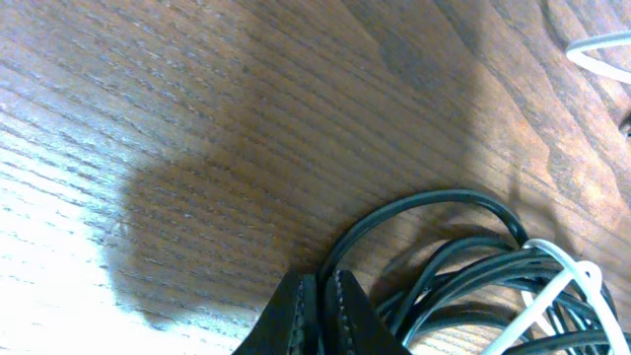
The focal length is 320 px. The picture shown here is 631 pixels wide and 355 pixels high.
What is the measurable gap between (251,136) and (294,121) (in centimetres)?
1.2

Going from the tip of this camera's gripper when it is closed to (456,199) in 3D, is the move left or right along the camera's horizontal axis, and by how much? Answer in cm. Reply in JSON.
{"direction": "right", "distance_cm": 4.8}

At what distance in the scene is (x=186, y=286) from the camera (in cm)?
8.7

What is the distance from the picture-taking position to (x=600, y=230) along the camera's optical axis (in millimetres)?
139

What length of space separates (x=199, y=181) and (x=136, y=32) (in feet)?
0.121

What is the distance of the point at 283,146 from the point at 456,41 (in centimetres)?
6.2

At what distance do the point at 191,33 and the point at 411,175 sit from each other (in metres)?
0.073

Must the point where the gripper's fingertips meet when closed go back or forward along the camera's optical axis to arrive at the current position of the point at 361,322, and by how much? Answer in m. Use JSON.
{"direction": "back", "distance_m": 0.029}

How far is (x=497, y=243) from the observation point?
11.5 cm

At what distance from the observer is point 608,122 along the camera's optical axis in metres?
0.126

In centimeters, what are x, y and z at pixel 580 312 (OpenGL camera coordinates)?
(10.4, -5.3, -12.6)

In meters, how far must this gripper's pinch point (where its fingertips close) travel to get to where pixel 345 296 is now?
0.019

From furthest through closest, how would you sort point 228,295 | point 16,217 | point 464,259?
1. point 464,259
2. point 228,295
3. point 16,217

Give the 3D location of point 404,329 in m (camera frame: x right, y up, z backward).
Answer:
(0.029, -0.050, -0.105)

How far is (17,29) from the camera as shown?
0.064 meters

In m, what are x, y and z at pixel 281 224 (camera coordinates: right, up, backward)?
(-0.011, -0.013, -0.092)

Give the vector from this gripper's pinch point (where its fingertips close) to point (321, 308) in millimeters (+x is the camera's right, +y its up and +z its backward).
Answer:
(2, -2, 7)

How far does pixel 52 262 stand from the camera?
75mm

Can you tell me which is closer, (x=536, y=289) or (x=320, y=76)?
(x=320, y=76)

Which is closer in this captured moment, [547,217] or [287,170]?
[287,170]

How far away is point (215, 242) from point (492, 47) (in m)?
0.103

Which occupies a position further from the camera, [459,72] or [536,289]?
[536,289]

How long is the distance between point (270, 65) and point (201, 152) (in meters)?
0.028

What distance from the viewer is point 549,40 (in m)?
0.107

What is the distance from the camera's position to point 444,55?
0.096 metres

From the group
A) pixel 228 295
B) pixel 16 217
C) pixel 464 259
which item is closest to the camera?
pixel 16 217

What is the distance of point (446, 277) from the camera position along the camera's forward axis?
0.110 m
